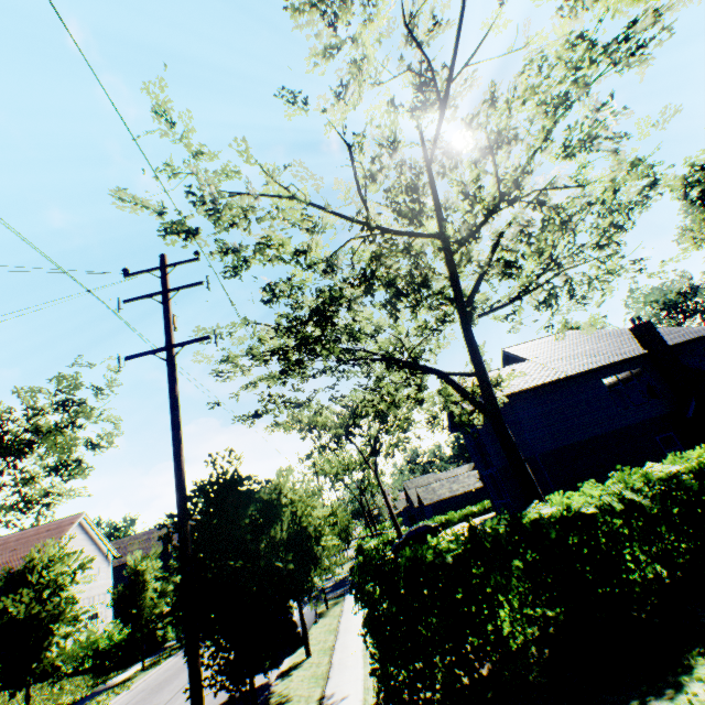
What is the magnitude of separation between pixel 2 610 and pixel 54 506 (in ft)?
16.9

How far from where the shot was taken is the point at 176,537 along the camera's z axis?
2256 inches

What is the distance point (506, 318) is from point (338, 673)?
480 inches

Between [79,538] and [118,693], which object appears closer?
[118,693]

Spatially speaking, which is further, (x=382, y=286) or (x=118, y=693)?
(x=118, y=693)

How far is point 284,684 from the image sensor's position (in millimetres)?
11773

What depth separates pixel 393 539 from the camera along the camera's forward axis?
139 feet

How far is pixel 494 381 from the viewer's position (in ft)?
42.3

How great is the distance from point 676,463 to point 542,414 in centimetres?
1054

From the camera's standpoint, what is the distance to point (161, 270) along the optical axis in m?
9.62

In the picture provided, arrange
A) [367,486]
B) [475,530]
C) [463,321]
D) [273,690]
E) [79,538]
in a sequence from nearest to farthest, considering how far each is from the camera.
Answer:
[475,530]
[463,321]
[273,690]
[79,538]
[367,486]

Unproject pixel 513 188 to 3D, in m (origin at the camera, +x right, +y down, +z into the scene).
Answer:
(3.54, -3.59, 7.73)

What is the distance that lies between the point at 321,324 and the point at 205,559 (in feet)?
23.3

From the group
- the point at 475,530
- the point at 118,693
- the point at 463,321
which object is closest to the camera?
the point at 475,530

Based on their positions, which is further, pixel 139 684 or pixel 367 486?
pixel 367 486

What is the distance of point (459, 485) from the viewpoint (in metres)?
48.7

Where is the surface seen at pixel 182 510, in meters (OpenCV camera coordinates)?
(-3.40, 3.16, 7.05)

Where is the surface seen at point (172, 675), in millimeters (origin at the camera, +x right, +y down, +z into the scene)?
(-9053, 16251, 17719)

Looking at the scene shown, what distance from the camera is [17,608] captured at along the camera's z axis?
44.9ft

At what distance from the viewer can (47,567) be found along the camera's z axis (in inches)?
624

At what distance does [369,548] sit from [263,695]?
82.8 ft

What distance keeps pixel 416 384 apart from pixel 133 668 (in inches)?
1008

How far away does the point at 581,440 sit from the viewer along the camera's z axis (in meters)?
18.8
